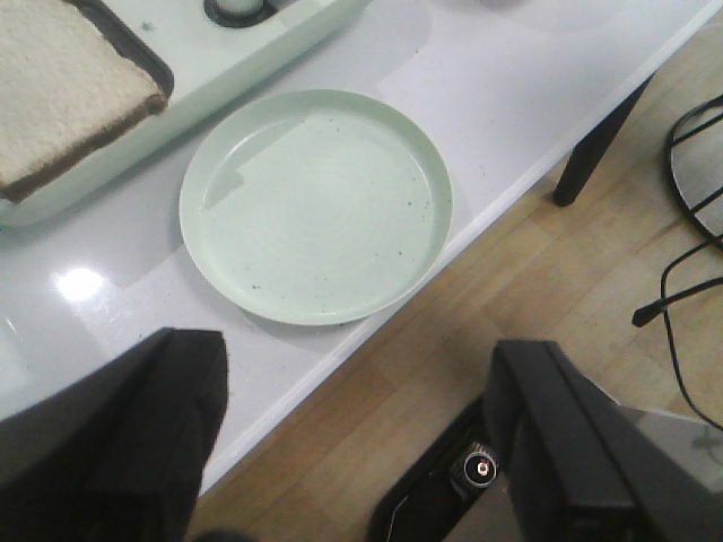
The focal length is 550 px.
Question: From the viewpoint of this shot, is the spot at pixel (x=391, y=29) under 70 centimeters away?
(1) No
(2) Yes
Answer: 2

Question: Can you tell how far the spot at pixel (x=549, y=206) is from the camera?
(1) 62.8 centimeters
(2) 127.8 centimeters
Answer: 2

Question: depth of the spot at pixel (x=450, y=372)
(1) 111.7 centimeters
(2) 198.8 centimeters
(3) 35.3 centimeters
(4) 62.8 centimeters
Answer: 1

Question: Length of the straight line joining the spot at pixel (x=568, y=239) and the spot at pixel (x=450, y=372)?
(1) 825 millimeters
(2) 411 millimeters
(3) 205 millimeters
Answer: 2

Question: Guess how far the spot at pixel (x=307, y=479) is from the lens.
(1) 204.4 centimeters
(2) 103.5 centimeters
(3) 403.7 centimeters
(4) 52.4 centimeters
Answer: 2

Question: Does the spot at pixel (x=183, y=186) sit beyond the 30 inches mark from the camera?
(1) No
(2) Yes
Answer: 1

